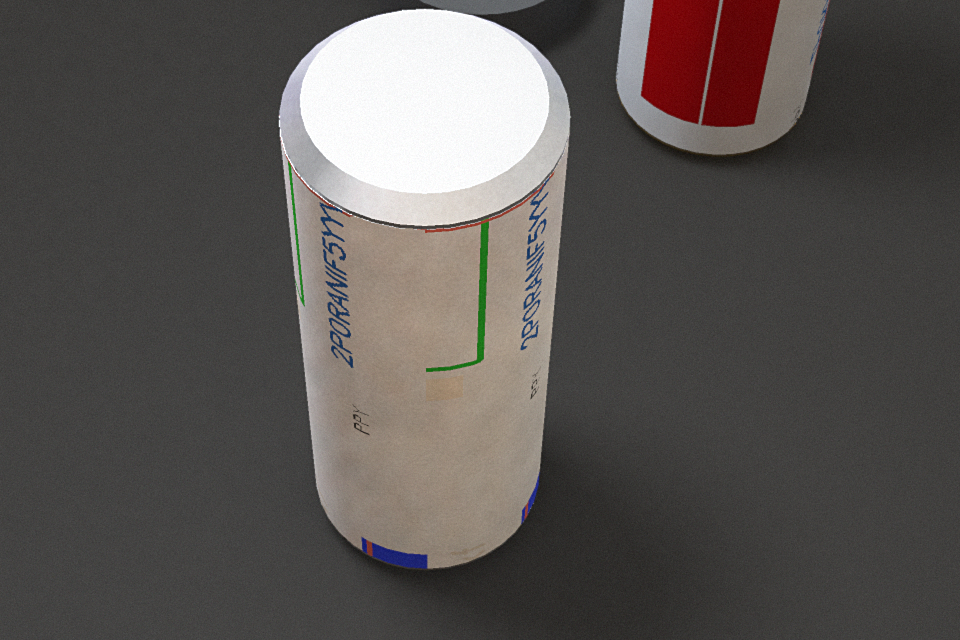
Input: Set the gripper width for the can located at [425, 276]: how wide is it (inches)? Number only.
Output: 2.0
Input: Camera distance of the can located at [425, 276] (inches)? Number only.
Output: 12.9
